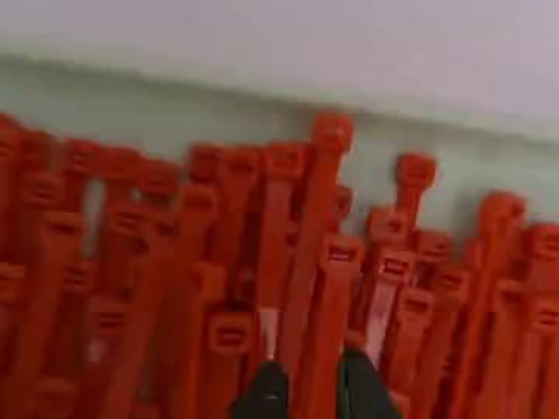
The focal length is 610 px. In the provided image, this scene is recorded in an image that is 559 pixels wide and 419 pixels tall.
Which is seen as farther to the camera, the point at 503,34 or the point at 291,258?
the point at 503,34

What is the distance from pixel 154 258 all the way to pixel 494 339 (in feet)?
0.27

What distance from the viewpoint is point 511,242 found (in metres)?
0.15

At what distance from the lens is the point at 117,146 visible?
0.475ft

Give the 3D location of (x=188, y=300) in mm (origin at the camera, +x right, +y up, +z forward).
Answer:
(-20, -20, 136)

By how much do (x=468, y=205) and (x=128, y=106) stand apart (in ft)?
0.29

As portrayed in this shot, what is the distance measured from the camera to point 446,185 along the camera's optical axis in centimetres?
15.3

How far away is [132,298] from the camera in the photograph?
138mm

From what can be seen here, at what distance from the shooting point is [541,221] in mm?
153

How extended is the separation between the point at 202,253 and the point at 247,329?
0.02 metres

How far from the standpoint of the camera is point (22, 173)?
140mm

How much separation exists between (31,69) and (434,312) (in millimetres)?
111

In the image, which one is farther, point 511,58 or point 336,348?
point 511,58

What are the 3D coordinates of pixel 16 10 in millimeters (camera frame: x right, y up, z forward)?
(-66, 50, 151)

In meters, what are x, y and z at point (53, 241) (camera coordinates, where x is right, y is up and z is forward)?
(-0.050, -0.007, 0.137)

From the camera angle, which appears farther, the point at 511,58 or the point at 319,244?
the point at 511,58

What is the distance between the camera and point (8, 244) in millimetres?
138

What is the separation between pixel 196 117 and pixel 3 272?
2.14 inches

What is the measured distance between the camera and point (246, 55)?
155 mm

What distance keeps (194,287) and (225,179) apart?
0.03m

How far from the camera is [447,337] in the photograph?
0.14m
